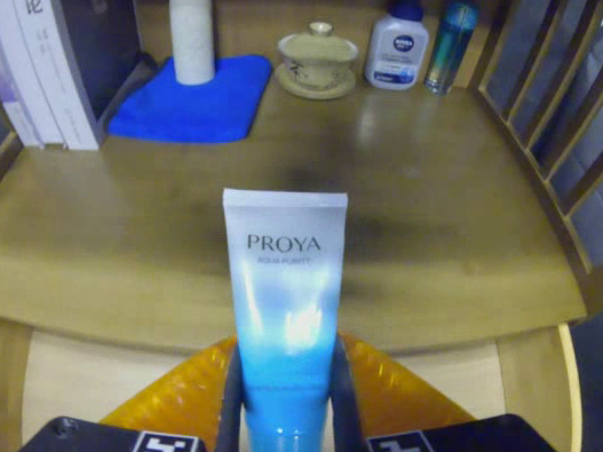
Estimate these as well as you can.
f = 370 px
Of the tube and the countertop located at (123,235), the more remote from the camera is the countertop.
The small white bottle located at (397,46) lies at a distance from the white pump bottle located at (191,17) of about 8.5 inches.
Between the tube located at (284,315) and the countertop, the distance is 7.2 inches.
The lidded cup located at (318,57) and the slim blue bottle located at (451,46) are 6.7 inches apart.
